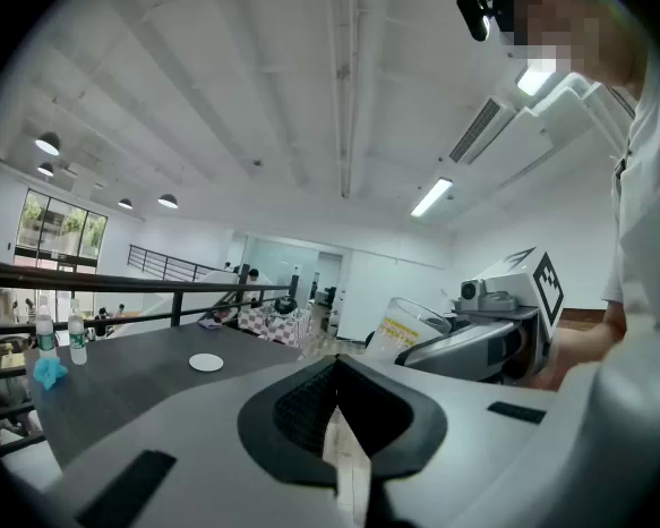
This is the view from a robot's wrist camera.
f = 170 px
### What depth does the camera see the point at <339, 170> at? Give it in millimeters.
3221 millimeters

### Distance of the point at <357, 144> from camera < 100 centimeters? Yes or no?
No

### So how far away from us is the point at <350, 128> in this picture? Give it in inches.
83.7 inches

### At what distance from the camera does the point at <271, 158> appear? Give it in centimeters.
350.0 centimeters

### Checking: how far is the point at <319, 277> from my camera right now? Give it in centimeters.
592.8 centimeters

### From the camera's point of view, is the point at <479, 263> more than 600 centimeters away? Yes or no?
No

